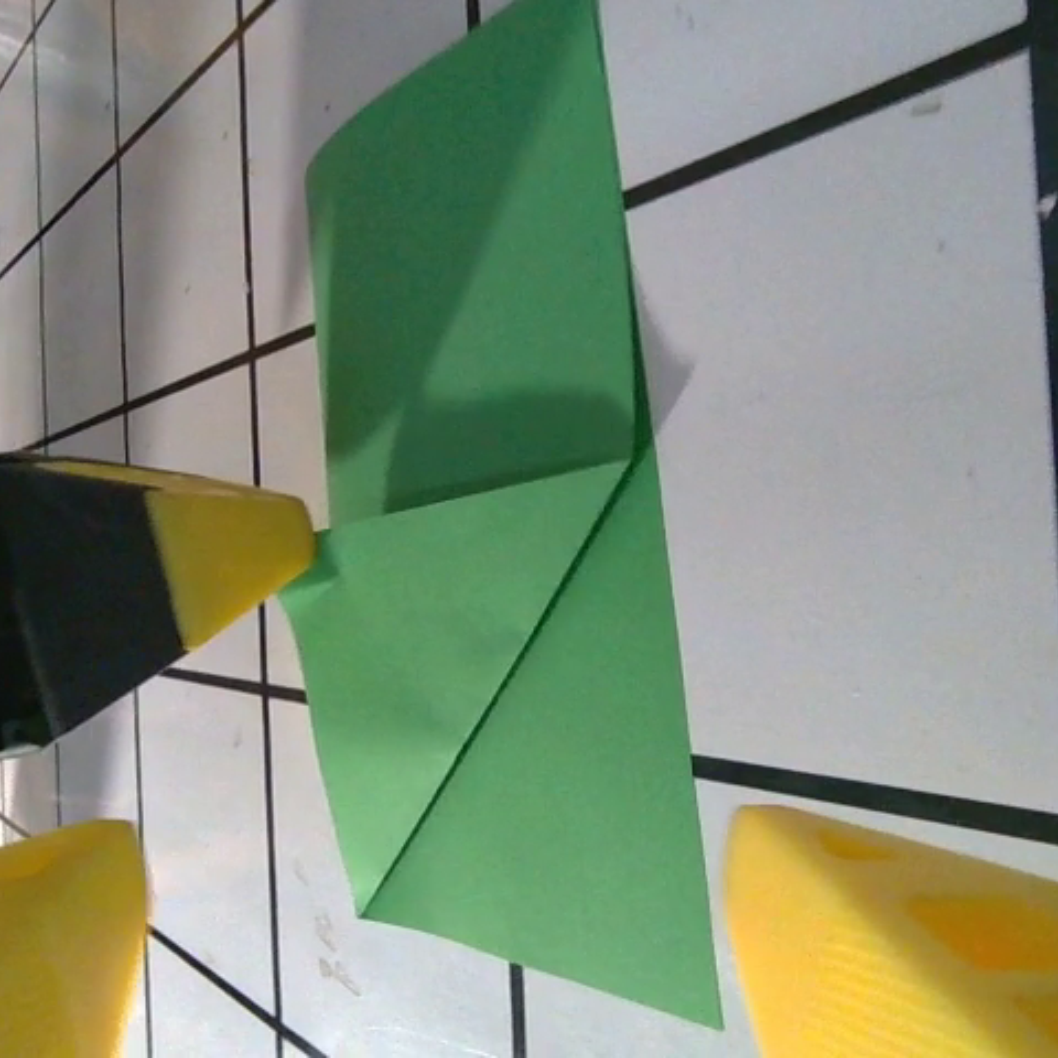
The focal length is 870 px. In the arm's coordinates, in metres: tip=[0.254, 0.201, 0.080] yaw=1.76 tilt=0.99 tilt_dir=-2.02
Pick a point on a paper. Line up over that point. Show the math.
Paper: at (481, 611)
Spot straight below the gripper: (773, 766)
Error right in the picture ~ -0.063 m
Error up in the picture ~ 0.024 m
Picture right, in the arm's axes = (cos(yaw), sin(yaw)) = (cos(1.76), sin(1.76)) = (-0.188, 0.982)
Picture up, in the arm's axes = (-sin(yaw), cos(yaw)) = (-0.982, -0.188)
Move = error right * picture right + error up * picture up = -0.063 * (-0.188, 0.982) + 0.024 * (-0.982, -0.188) = (-0.012, -0.066) m
New position = tip + move = (0.254, 0.201) + (-0.012, -0.066) = (0.242, 0.135) m
Length of the move = sqrt((-0.012)**2 + (-0.066)**2) = 0.067 m
Lined up to begin with (within 0.02 m)? 0.067 >= 0.02, so no
